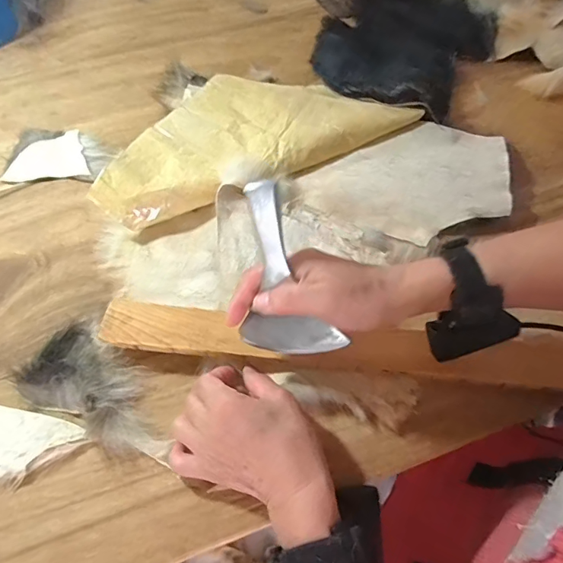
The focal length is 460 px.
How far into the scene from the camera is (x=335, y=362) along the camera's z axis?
1.375 feet

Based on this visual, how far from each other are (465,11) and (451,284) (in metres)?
0.48

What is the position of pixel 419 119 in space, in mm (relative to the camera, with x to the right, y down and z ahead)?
(167, -195, 562)

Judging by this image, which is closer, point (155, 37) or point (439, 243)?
point (439, 243)

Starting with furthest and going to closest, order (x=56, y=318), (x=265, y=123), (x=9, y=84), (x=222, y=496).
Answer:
(x=9, y=84) → (x=265, y=123) → (x=56, y=318) → (x=222, y=496)

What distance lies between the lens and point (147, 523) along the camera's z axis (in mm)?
384

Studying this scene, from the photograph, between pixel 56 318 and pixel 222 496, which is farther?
pixel 56 318

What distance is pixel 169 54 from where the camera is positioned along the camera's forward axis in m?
0.62

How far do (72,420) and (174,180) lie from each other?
248mm

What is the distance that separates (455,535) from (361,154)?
1.605ft

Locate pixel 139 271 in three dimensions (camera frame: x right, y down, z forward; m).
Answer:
(-0.145, -0.010, 0.475)

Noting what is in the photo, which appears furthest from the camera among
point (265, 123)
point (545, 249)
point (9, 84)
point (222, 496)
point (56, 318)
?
point (9, 84)

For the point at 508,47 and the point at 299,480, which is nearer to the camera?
the point at 299,480

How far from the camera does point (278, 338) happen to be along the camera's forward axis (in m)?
0.38

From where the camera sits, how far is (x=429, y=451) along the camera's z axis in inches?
16.06

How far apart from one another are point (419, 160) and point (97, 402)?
0.42 meters

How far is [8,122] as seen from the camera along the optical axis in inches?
22.65

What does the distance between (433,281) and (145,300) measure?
0.898ft

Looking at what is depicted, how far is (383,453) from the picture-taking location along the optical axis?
0.41 metres

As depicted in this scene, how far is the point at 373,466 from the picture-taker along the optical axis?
399 mm

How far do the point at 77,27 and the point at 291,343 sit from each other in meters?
0.57

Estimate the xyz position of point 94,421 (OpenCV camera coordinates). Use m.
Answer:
(-0.164, 0.122, 0.407)

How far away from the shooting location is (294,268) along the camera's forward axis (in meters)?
0.35
